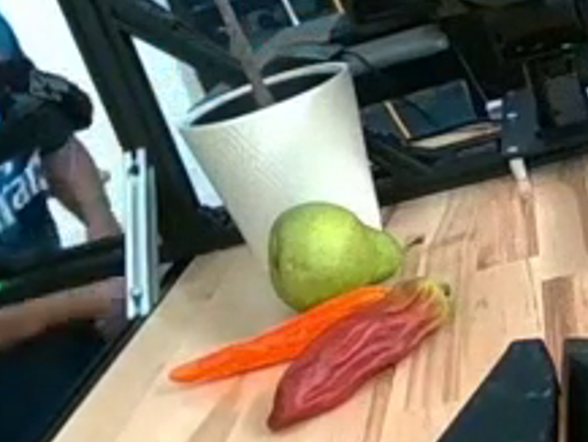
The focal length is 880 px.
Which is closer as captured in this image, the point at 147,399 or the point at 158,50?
the point at 147,399

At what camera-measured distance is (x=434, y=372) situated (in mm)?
478

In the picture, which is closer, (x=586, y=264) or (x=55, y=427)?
(x=586, y=264)

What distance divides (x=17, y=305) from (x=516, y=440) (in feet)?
2.852

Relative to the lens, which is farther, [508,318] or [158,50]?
[158,50]

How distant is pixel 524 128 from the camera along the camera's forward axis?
2.433ft

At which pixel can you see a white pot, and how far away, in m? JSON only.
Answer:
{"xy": [285, 155], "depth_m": 0.617}

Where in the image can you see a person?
(20, 212)

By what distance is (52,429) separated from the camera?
0.599 m

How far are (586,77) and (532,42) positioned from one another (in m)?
0.056

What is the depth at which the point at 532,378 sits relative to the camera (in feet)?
0.279

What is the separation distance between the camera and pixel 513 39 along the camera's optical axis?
0.714m

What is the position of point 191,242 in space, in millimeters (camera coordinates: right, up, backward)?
(-87, -20, -824)

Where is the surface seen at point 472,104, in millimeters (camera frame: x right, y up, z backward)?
(237, 153, -1127)

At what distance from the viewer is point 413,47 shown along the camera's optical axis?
113.1 cm

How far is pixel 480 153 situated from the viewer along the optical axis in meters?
0.752

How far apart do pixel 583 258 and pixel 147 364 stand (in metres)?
0.311

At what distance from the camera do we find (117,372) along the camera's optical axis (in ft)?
2.122

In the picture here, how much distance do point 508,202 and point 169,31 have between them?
314 mm
